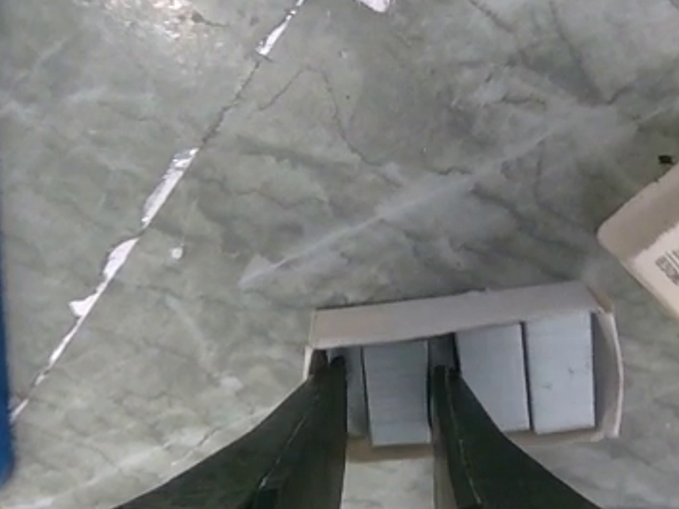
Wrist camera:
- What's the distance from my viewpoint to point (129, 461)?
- 175 millimeters
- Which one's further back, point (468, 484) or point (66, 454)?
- point (66, 454)
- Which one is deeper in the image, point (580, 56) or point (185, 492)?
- point (580, 56)
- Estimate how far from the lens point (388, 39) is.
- 128 millimeters
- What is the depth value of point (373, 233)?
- 144 millimeters
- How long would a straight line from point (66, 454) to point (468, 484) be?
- 119 millimeters
